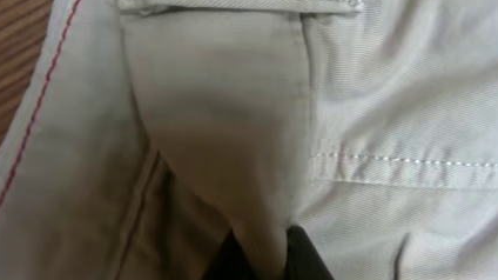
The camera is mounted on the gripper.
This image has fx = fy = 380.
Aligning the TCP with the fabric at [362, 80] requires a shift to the right.
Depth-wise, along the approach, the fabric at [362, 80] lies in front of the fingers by 0.8 inches.
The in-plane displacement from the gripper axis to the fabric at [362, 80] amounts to 0.9 inches right and 1.4 inches up.
